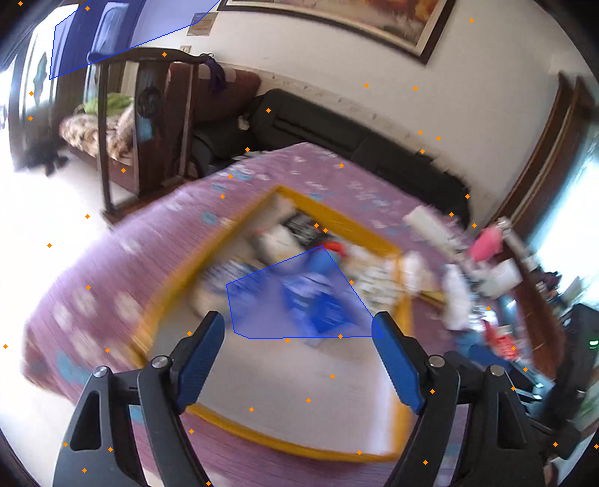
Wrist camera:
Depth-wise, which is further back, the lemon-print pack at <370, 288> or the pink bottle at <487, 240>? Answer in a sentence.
The pink bottle is deeper.
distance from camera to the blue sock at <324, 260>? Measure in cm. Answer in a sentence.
The camera is 28.4 cm from the blue sock at <324, 260>.
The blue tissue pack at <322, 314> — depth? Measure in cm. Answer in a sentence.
That's 22.2 cm.
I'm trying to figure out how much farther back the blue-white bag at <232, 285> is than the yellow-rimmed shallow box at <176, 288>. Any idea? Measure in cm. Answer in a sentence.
I'd say 4.0 cm.
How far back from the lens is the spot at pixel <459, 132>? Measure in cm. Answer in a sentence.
Its depth is about 130.0 cm.
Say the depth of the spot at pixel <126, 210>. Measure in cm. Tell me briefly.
58.8 cm from the camera.
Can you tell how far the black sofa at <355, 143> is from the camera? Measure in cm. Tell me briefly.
Roughly 144.0 cm from the viewpoint.
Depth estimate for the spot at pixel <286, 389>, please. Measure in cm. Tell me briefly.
About 17.6 cm.
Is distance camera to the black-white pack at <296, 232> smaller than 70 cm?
Yes.
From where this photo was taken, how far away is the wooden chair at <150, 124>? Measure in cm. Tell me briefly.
Roughly 53.9 cm.
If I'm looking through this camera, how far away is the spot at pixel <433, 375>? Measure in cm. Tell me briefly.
Maybe 6.2 cm.
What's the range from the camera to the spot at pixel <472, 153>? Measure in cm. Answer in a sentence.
It's 134.2 cm away.
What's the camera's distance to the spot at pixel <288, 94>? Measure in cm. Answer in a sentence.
It's about 143.1 cm away.
